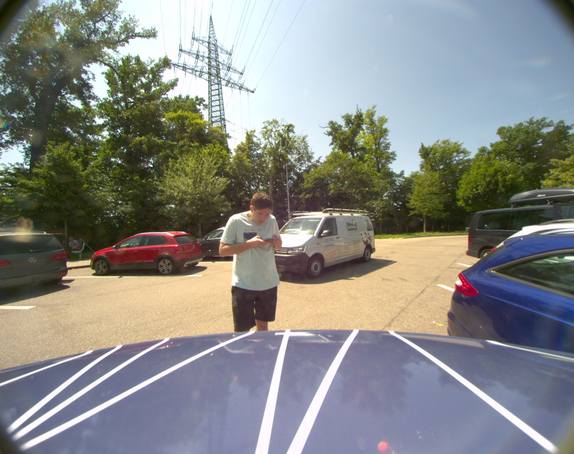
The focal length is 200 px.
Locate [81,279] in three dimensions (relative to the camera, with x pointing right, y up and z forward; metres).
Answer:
(-7.33, -1.79, 7.15)

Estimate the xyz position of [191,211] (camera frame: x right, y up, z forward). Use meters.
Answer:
(-8.24, 1.53, 17.15)

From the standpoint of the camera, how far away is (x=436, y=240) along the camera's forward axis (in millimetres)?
18532

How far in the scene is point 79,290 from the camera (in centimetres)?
590

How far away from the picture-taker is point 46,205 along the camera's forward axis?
35.7 ft

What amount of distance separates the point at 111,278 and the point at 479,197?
35107 millimetres

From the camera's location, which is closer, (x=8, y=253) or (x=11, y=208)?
(x=8, y=253)

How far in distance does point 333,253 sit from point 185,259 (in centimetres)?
510

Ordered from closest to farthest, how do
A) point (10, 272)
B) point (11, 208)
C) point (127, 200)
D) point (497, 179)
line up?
point (10, 272) < point (11, 208) < point (127, 200) < point (497, 179)

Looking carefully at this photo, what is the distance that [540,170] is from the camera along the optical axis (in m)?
45.4

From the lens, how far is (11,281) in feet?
15.9

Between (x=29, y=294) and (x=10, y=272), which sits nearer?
(x=10, y=272)

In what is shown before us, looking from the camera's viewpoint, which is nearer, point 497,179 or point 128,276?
point 128,276

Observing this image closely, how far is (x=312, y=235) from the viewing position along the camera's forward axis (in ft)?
21.0

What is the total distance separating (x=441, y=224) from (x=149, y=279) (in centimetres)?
4424

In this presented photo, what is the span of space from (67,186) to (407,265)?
19013 millimetres

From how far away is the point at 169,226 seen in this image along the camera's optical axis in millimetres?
21097

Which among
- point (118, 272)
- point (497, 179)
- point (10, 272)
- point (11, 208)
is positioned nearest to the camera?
point (10, 272)

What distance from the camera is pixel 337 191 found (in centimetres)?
2608

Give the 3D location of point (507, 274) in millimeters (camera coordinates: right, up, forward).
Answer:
(1711, -350, 1570)

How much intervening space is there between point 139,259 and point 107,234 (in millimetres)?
16465

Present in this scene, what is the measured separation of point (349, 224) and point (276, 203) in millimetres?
21548

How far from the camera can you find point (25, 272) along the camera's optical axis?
5.09 meters
